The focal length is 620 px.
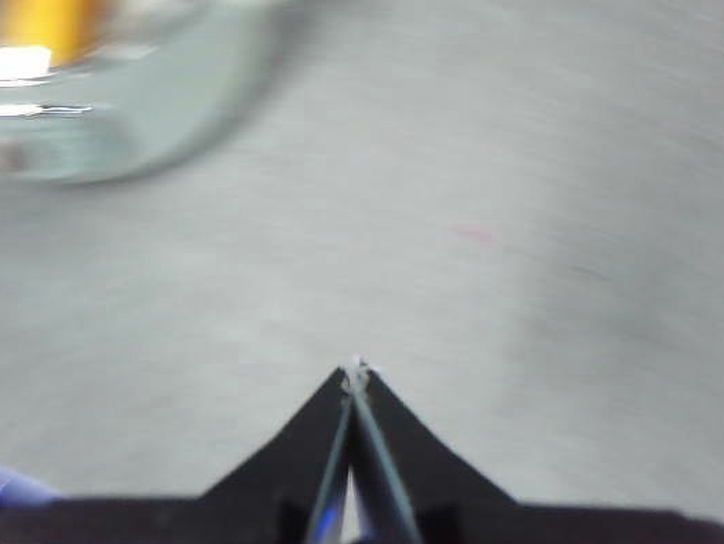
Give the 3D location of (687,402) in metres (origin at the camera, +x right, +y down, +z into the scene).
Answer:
(0.219, 0.088, 0.423)

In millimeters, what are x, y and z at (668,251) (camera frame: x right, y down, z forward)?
(223, -15, 454)

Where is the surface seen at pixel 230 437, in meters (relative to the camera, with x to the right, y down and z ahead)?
(-0.084, 0.106, 0.401)

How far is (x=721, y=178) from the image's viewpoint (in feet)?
1.556

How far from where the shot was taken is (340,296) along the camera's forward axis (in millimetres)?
432

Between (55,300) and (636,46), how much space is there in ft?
1.583

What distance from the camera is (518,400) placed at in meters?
0.417

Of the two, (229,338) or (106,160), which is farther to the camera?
(229,338)

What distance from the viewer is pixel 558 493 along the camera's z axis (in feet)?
1.314

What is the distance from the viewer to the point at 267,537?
0.054 meters

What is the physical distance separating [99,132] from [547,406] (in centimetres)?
33.0

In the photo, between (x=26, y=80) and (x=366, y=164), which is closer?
(x=26, y=80)

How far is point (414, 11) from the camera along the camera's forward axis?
50.3 cm

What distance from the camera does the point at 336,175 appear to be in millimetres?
458

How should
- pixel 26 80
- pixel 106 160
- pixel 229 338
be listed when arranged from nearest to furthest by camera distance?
pixel 26 80
pixel 106 160
pixel 229 338

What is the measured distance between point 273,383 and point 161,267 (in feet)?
0.370

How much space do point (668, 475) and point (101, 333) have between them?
1.258 ft

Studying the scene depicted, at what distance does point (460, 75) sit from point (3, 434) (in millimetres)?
409

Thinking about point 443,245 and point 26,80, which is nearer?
point 26,80

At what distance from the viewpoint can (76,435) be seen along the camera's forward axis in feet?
1.297

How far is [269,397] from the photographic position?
409 mm

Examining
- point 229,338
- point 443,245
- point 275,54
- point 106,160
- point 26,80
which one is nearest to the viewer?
point 26,80

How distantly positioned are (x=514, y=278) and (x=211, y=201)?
0.224 m
